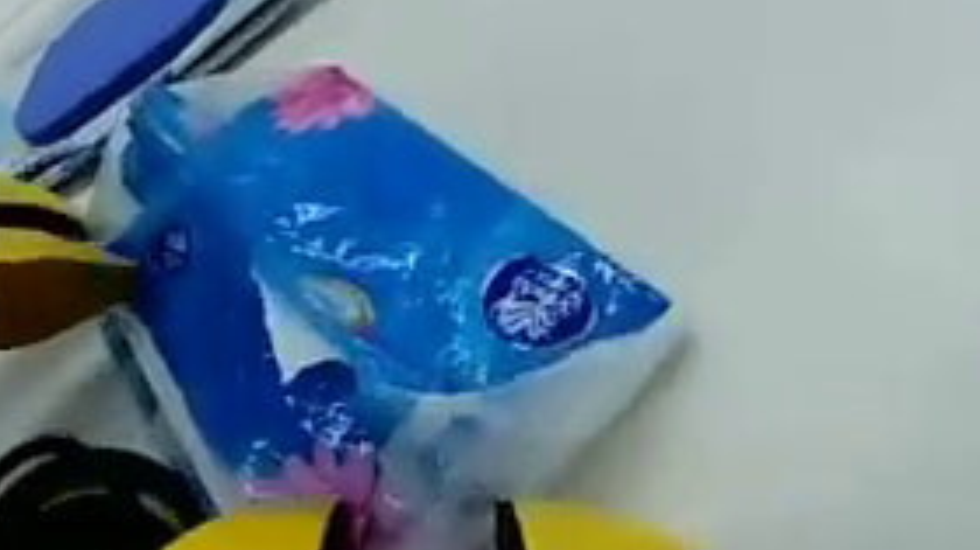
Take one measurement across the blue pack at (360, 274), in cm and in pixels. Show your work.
Real span ≈ 9.3 cm
Edge pixels: (182, 450), (474, 162)
Span in the image = √((474 − 182)² + (450 − 162)²) = 410 px
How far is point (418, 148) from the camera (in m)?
0.17
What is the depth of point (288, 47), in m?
0.26
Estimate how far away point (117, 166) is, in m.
0.20
